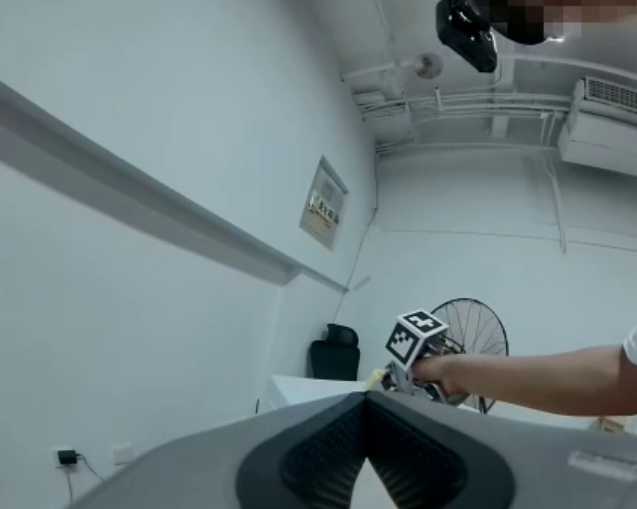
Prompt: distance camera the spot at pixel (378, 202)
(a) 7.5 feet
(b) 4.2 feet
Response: (a) 7.5 feet

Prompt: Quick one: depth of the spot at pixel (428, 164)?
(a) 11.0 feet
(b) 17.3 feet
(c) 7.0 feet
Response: (c) 7.0 feet

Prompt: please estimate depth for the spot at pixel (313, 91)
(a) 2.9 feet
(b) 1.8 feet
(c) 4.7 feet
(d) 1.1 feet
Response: (c) 4.7 feet

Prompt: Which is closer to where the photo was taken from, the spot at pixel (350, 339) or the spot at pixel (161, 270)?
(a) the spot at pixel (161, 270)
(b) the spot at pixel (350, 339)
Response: (a) the spot at pixel (161, 270)

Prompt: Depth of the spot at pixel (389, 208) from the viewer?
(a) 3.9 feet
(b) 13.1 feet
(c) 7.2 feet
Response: (c) 7.2 feet

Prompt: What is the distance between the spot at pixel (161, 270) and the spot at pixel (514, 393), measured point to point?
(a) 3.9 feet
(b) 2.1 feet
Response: (a) 3.9 feet

